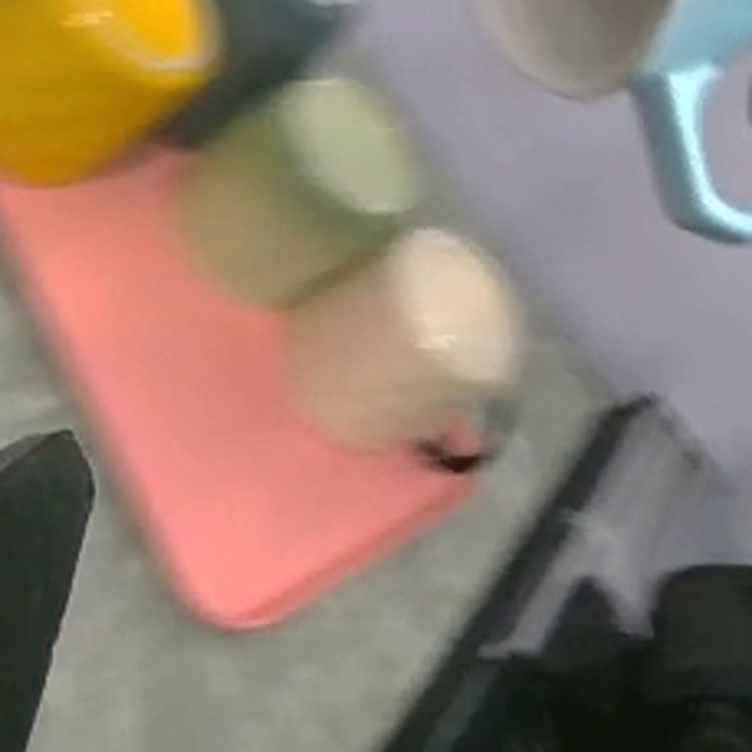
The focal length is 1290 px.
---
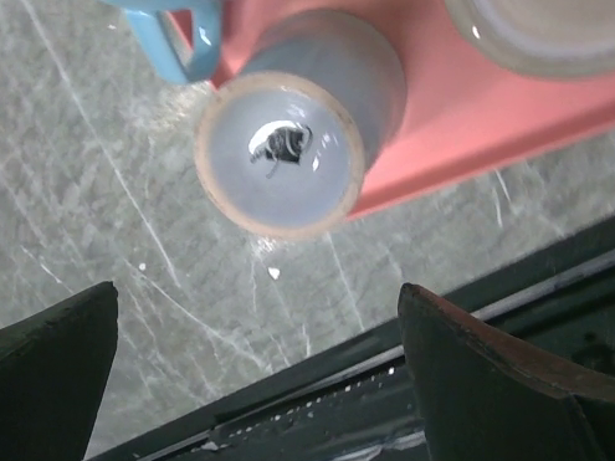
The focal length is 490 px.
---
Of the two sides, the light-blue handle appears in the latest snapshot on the left.
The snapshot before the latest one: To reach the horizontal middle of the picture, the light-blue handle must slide left.
